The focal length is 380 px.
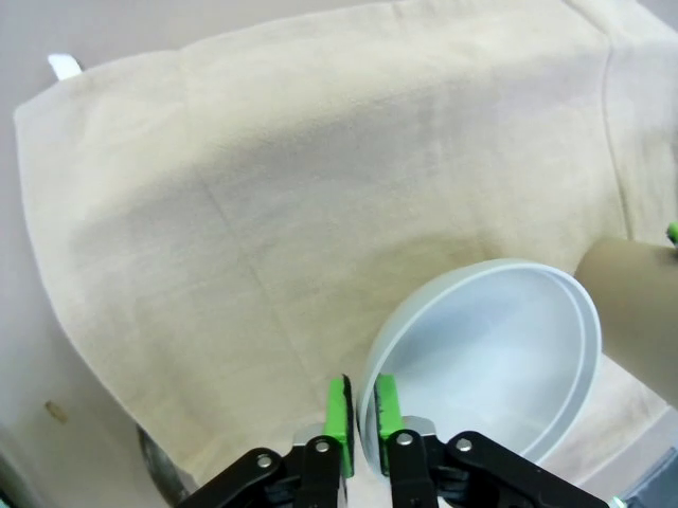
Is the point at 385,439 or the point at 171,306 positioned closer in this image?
the point at 385,439

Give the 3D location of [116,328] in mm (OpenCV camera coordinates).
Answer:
(-97, 30, 151)

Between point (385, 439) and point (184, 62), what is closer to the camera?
point (385, 439)

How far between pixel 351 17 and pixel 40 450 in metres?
0.279

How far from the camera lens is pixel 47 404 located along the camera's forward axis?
149mm

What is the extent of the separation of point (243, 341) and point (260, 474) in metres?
0.087

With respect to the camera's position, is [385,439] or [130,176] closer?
[385,439]

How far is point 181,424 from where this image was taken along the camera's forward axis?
0.556ft

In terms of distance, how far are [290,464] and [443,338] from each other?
9.0 cm

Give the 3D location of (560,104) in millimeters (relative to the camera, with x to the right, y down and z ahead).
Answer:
(135, -94, 187)

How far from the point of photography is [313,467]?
89 mm

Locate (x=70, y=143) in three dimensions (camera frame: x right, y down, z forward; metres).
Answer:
(-0.110, -0.050, 0.129)

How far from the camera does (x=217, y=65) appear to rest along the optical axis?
140 millimetres

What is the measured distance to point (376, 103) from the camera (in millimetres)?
156

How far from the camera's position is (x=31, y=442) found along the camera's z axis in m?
0.149

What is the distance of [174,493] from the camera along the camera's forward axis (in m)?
0.177

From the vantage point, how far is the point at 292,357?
0.176 metres

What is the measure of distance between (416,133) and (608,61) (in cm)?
17.6

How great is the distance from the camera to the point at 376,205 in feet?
0.548

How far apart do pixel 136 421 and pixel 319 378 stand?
97 mm

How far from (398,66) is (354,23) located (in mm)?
29
